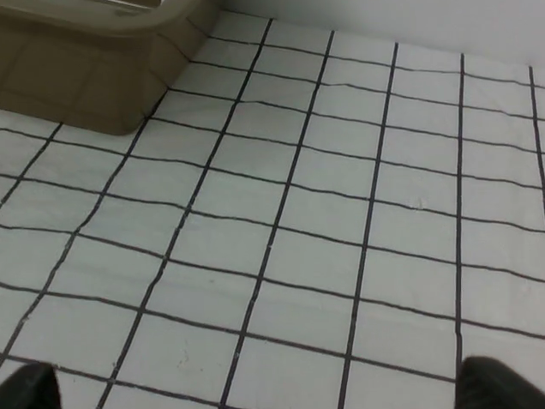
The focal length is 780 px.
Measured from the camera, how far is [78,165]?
0.437 m

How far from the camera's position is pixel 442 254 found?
1.327ft

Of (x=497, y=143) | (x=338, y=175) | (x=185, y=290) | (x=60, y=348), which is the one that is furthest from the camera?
(x=497, y=143)

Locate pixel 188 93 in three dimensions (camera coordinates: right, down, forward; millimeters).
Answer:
(-56, -73, 511)

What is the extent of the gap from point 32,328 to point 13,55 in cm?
17.1

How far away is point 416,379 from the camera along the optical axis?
337 millimetres

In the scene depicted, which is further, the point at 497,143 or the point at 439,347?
the point at 497,143

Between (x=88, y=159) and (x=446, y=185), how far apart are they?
206mm

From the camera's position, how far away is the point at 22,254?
37.5 cm

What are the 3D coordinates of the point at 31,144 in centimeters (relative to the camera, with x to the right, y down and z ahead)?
(-14.1, -3.5, 44.9)

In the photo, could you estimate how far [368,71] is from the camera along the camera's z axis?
557 millimetres

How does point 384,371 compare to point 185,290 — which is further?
point 185,290

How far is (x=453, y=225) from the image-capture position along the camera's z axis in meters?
0.424

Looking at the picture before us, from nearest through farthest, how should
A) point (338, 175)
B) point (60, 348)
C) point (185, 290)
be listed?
point (60, 348) → point (185, 290) → point (338, 175)

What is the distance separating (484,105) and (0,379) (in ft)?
1.185

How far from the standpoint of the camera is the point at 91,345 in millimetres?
333

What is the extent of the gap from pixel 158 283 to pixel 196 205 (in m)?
0.064

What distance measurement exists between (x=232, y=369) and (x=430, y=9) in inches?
13.70

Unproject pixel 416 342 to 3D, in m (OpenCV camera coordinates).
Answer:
(0.065, 0.062, 0.354)

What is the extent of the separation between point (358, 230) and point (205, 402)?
0.140 metres

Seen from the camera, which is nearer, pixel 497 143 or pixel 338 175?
pixel 338 175

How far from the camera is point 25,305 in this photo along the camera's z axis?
0.348m

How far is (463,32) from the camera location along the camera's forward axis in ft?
1.893
